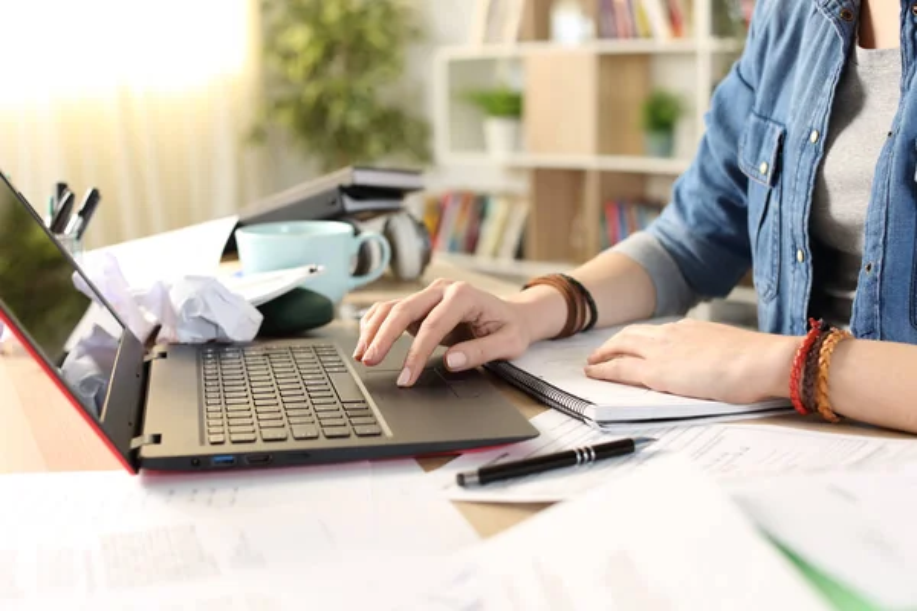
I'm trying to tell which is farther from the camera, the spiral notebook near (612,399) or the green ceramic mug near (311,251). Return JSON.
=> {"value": "green ceramic mug"}
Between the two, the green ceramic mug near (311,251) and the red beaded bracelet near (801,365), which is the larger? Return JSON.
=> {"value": "green ceramic mug"}
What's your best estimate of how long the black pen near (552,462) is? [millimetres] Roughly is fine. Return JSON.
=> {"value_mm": 124}
